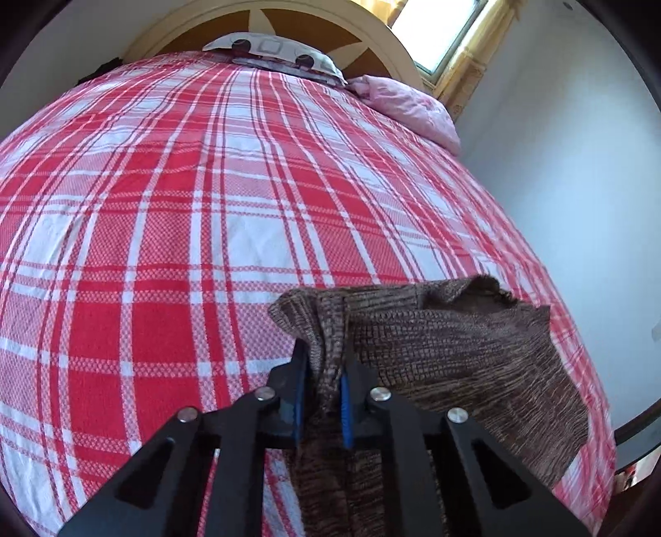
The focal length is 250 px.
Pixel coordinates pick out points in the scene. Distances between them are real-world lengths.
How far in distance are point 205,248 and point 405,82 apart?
1.61 m

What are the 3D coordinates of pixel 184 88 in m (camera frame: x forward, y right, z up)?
(0.339, -0.278, 0.389)

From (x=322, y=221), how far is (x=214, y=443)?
0.570 feet

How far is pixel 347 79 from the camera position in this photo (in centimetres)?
106.5

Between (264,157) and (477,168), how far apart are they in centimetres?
214.0

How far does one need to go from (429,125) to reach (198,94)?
99.5 cm

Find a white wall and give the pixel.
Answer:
[578,186]

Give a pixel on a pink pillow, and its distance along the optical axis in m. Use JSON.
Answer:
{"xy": [408, 108], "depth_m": 0.869}

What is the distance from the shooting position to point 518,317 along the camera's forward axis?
8.88 inches

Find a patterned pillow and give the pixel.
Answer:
[272,49]

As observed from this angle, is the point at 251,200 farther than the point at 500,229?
No

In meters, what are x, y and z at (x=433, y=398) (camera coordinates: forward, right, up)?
(0.130, 0.066, -0.070)

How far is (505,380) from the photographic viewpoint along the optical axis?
152 millimetres

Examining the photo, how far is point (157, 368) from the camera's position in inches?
3.77

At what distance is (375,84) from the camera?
2.773 ft

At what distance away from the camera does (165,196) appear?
15.4 cm

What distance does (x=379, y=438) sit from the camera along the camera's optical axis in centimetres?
6.1

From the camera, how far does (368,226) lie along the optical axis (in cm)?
22.5

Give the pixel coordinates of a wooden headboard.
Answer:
(288, 29)

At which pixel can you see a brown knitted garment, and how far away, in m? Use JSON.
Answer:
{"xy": [462, 364], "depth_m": 0.152}

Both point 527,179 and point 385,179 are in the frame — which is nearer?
point 385,179

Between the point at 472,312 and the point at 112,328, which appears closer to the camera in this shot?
the point at 112,328
